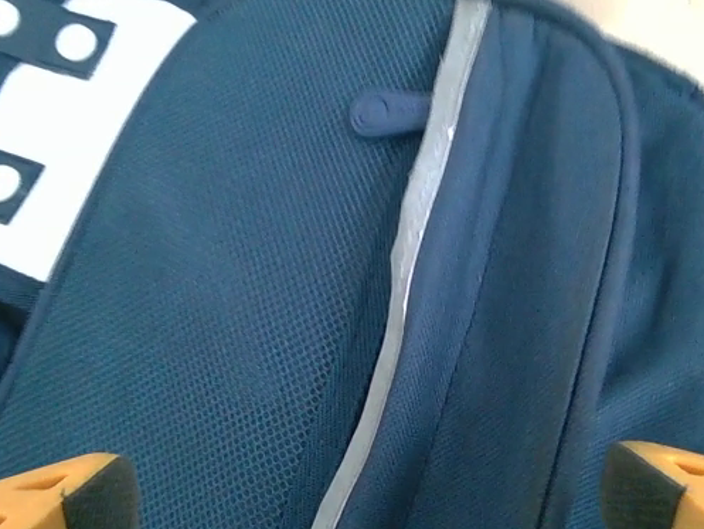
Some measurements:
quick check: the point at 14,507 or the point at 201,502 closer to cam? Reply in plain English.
In the comparison between the point at 14,507 and the point at 201,502, the closer to the camera is the point at 14,507.
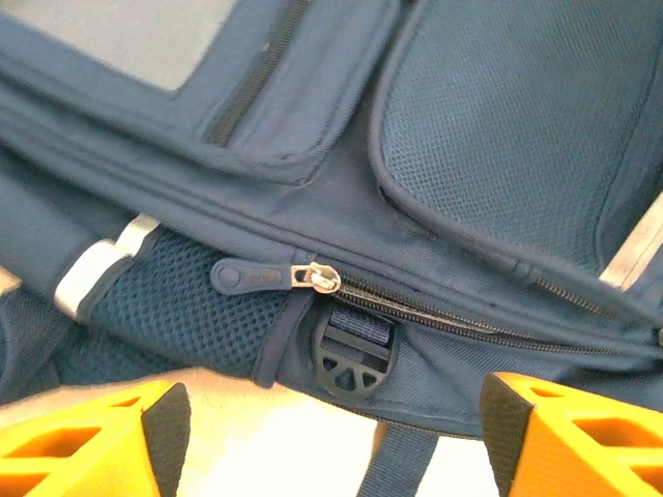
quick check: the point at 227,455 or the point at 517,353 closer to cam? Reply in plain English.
In the comparison between the point at 227,455 and the point at 517,353, the closer to the camera is the point at 517,353.
